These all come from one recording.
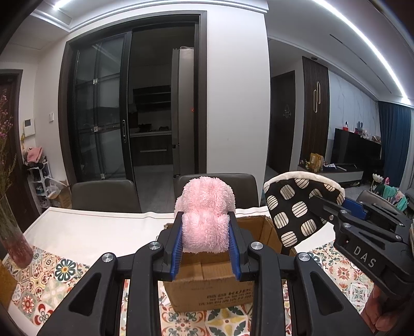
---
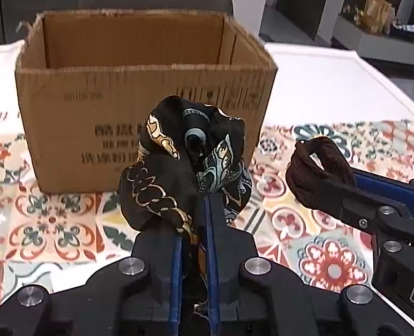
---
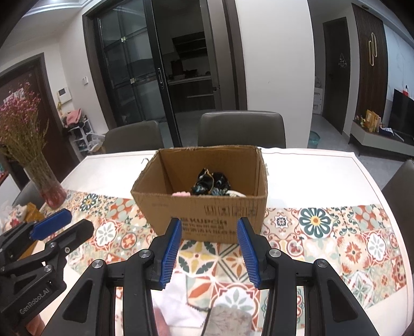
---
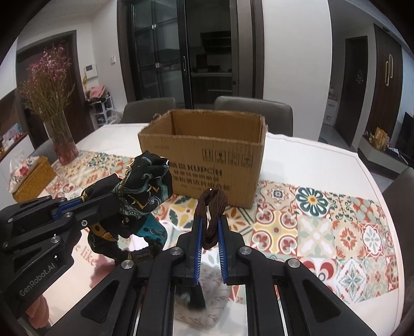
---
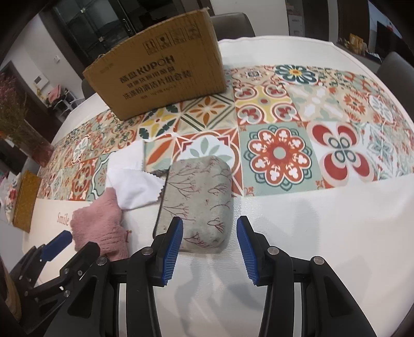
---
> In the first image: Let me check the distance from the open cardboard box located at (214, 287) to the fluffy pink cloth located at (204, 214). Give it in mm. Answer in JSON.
{"result_mm": 179}
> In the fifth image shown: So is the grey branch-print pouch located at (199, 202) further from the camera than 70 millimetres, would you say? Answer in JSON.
{"result": true}
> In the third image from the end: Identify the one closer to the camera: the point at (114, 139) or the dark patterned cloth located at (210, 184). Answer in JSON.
{"result": "dark patterned cloth located at (210, 184)"}
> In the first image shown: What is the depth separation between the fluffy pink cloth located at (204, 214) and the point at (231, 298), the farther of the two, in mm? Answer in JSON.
{"result_mm": 129}
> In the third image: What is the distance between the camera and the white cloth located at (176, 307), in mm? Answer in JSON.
{"result_mm": 212}
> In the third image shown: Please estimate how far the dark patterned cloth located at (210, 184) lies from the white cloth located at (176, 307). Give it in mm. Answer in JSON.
{"result_mm": 254}
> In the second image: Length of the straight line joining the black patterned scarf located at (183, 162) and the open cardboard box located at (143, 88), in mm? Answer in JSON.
{"result_mm": 149}
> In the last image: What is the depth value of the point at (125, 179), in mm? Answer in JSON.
{"result_mm": 203}
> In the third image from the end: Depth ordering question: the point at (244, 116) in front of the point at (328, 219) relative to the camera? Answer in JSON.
{"result": false}
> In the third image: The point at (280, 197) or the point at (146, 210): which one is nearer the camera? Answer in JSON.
{"result": "point at (146, 210)"}
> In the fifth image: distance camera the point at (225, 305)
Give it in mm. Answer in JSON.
{"result_mm": 115}
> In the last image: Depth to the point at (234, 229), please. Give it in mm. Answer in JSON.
{"result_mm": 147}
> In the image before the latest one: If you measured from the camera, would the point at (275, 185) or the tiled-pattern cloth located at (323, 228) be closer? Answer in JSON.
{"result": "tiled-pattern cloth located at (323, 228)"}
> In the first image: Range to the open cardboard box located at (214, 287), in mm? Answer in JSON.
{"result_mm": 202}
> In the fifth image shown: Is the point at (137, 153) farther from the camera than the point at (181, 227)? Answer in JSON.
{"result": true}
